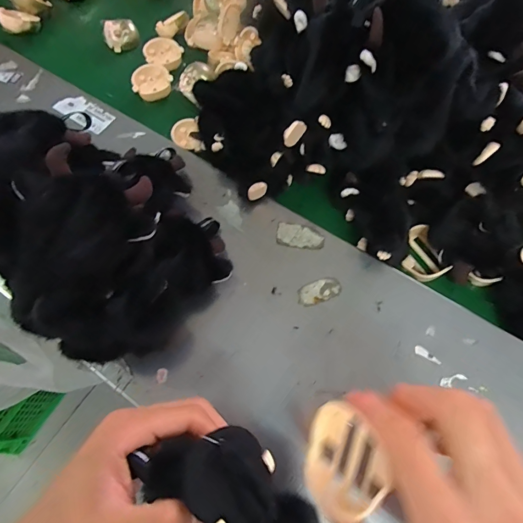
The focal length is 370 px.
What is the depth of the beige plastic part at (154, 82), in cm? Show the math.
Opposite edges: (130, 80), (172, 80)
True span ≈ 5.6 cm
Span in pixels = 172 − 130 = 42 px
Depth = focal length × true span / span in pixels = 370 × 5.6 / 42 = 49.3 cm
